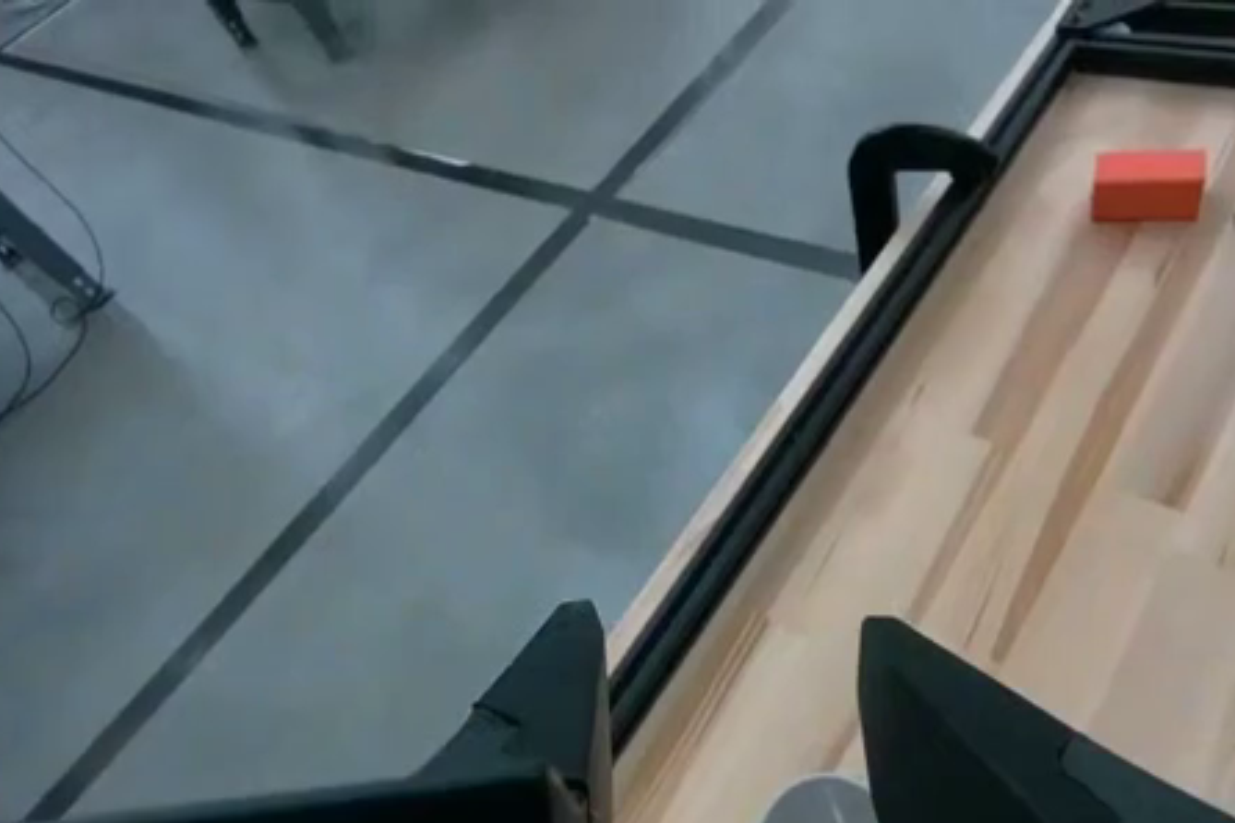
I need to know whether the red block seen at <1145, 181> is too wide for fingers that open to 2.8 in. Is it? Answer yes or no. No.
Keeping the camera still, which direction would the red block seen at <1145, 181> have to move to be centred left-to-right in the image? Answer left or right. Left.
